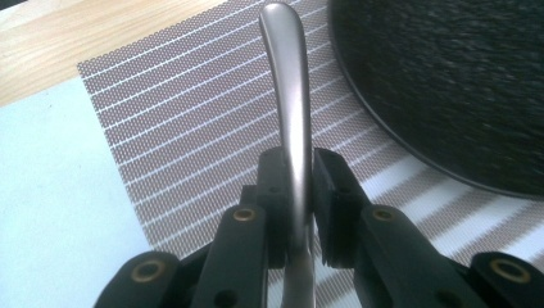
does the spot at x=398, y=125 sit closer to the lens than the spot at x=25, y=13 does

yes

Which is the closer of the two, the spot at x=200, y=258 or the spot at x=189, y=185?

the spot at x=200, y=258

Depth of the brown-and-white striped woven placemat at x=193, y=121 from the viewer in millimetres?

168 mm

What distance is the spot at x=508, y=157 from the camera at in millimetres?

147 mm

